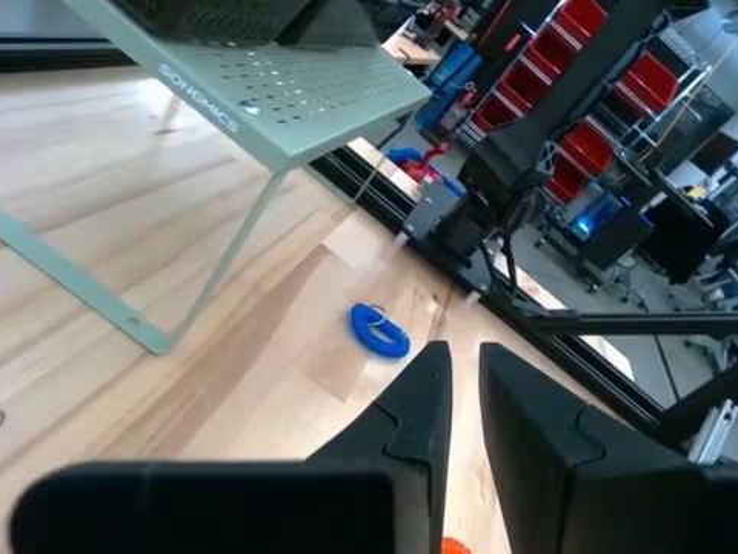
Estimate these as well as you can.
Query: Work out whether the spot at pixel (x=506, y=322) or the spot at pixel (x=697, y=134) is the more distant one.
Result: The farther one is the spot at pixel (x=697, y=134).
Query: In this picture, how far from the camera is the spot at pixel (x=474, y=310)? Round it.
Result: The spot at pixel (x=474, y=310) sits about 56 centimeters away.
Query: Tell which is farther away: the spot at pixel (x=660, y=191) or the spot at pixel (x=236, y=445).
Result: I think the spot at pixel (x=660, y=191).
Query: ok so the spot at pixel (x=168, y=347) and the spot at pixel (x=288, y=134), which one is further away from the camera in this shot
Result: That would be the spot at pixel (x=168, y=347).
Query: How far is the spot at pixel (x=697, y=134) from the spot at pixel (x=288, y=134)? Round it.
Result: It comes to 429 centimeters.
